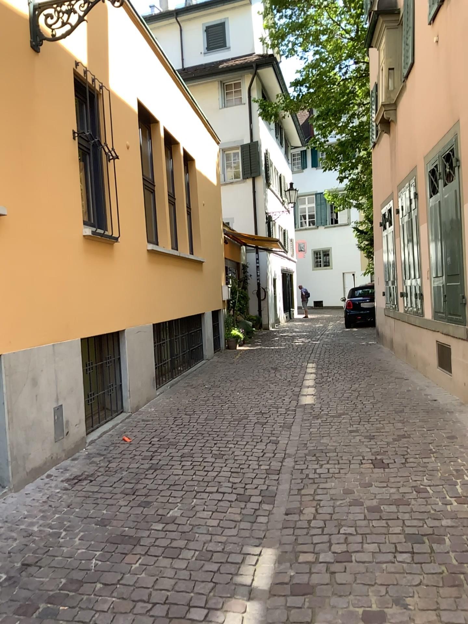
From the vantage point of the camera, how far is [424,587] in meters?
2.45

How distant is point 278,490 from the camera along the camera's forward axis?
3758 mm

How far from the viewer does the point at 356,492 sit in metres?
3.59

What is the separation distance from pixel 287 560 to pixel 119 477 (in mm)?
1742

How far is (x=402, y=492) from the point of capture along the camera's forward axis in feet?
11.6

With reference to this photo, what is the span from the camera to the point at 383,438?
4.70 metres

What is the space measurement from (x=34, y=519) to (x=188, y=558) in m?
1.17

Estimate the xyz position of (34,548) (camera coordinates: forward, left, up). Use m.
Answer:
(3.00, 1.16, -1.38)

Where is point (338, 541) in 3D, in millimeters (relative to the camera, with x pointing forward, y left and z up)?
(2941, -588, -1309)

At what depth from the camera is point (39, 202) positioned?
14.3ft

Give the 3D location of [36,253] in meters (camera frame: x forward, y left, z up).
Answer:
(4.28, 1.64, 0.47)

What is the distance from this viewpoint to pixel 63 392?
461cm

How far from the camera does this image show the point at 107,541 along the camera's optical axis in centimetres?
306

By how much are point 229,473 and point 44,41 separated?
3992 millimetres

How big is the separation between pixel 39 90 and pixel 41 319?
6.50 feet

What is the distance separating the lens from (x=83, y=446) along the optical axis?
4832 millimetres
